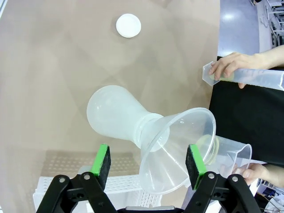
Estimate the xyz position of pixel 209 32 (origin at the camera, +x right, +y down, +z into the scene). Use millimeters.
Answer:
(209, -243, 444)

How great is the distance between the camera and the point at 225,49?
1.77m

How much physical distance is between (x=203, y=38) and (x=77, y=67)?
37.1 centimetres

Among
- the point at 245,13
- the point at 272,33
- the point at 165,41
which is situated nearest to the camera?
the point at 165,41

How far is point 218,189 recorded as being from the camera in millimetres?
83

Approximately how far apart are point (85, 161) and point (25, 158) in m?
0.13

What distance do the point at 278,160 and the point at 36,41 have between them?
640 millimetres

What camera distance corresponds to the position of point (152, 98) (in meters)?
0.38

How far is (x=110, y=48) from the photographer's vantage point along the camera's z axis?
12.19 inches

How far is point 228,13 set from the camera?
174.7 cm

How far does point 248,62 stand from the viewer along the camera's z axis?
0.33m

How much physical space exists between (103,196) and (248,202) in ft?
0.26

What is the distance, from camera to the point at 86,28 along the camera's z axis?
27.7 centimetres

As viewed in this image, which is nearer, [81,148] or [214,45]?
[81,148]

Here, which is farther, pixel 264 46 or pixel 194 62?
pixel 264 46

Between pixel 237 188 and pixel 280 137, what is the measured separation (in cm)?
40.9

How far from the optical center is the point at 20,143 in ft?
0.80

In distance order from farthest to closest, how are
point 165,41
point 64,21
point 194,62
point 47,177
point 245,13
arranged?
point 245,13 > point 194,62 > point 165,41 > point 47,177 > point 64,21

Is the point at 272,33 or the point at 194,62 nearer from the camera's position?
the point at 194,62

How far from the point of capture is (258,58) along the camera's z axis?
341 millimetres

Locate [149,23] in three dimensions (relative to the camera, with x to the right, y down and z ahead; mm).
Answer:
(14, -200, 342)

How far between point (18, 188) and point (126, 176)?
0.876ft

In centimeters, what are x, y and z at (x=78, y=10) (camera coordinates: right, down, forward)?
(-12.9, -19.6, 26.1)
